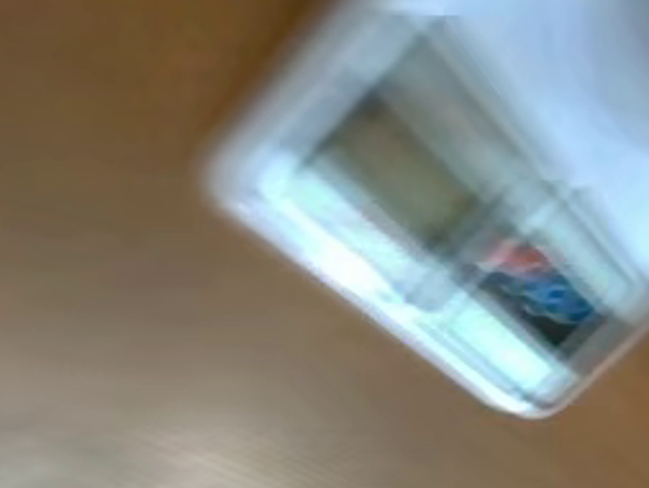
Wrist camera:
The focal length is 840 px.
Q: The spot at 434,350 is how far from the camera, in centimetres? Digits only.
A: 25.8
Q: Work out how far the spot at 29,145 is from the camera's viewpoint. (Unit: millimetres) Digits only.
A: 191
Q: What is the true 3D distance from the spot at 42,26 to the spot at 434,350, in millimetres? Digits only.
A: 145
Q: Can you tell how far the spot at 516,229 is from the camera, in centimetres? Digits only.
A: 25.0
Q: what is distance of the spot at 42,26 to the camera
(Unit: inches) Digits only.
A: 7.2
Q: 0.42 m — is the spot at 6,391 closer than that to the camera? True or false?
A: true
